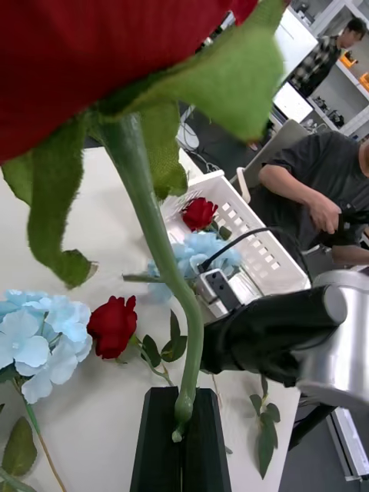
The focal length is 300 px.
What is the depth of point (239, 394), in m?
0.552
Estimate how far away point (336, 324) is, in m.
0.276
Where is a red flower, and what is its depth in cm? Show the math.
Location: (198, 214)
Endpoints: (187, 227), (209, 201)
Apparent span = sqrt((209 - 187)**2 + (227 - 201)**2) = 34 px
True span ~ 8.1 cm
Distance from the camera = focal length * true span / apparent span = 300 * 8.1 / 34 = 71.5 cm
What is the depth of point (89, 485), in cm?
33.7
